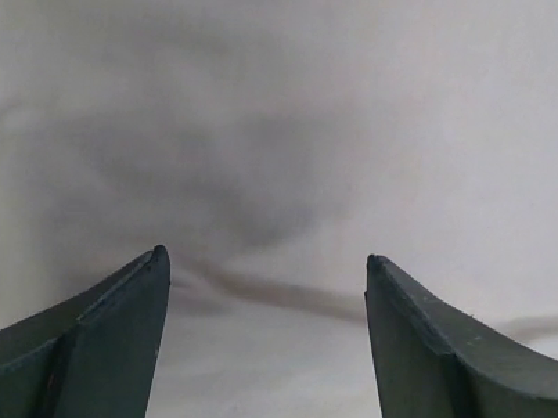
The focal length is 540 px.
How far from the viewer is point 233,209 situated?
17.8 centimetres

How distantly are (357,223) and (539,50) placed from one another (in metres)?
0.115

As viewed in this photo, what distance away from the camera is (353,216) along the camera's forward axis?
8.09 inches

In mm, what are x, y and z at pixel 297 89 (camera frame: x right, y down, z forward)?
(6, -39, 178)

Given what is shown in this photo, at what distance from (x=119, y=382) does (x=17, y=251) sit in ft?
0.196

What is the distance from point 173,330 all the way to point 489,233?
153 millimetres

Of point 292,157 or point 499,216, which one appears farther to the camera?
point 499,216

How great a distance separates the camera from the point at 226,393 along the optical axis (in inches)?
7.78

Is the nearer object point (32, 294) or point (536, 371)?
point (536, 371)

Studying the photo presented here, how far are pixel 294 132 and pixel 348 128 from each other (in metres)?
0.022

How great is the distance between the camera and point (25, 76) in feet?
0.450

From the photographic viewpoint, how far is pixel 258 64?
6.63 inches

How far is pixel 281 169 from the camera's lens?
0.184m

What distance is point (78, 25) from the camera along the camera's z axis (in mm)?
140

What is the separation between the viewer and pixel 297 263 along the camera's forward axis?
19.8 cm

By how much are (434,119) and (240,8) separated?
0.304ft

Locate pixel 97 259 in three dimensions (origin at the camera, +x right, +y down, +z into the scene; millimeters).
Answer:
(-53, 15, 160)

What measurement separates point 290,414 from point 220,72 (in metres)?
0.136

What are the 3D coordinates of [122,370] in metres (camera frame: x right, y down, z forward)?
(-0.032, 0.033, 0.110)

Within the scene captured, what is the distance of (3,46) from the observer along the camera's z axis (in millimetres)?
133

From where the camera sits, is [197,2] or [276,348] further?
[276,348]

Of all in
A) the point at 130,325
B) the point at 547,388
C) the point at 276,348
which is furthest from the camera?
the point at 276,348

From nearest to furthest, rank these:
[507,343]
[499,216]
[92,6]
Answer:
[507,343], [92,6], [499,216]
